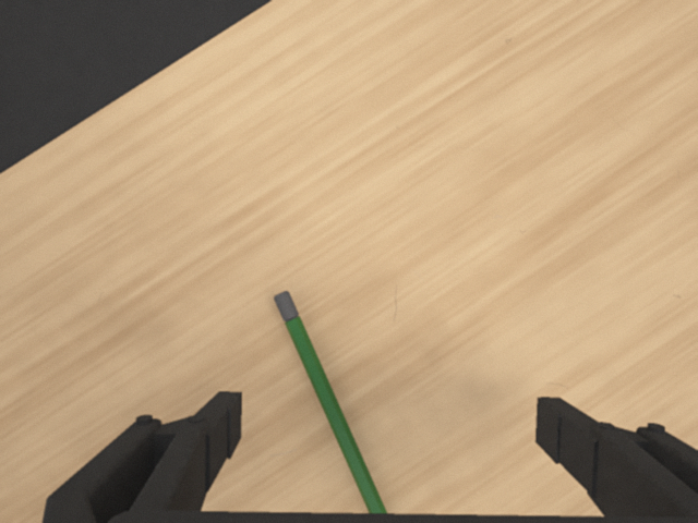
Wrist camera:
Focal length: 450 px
1. From this vantage point, how far off is the spot at [429, 179] (millimeters)? Reply in plain English.
About 202 mm from the camera.
2. Need depth of the pencil at [329, 402] from the camera. [millimeters] Reply in plain English.
Roughly 194 mm from the viewpoint.
3. What's the straight distance from the spot at [555, 63] over to the pencil at [329, 402] (millimeters)? Reply in plain English.
My estimate is 181 mm.
4. What distance is there between the spot at [215, 242] and the spot at [390, 508] (millimeters)? Reply in plain English.
Estimated: 141 mm.
5. Distance of the spot at [215, 242] from the lens (millimeters)? Reply in plain English.
Looks like 199 mm.
